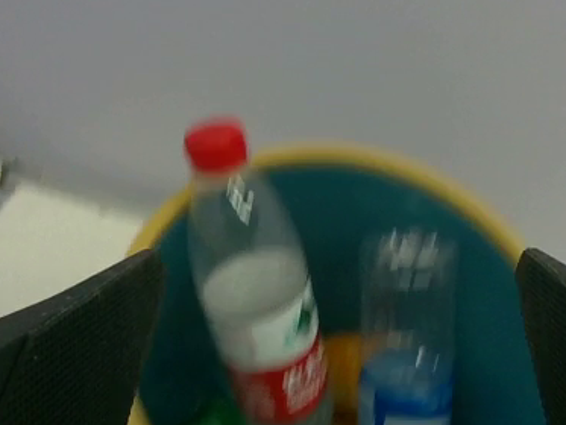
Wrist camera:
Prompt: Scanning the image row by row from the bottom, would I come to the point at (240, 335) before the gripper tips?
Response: yes

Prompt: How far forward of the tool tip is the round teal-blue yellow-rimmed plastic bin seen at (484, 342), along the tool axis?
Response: 10.5 centimetres

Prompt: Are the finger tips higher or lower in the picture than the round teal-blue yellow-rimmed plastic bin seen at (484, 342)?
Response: higher

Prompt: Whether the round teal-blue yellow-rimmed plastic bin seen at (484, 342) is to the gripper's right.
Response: yes

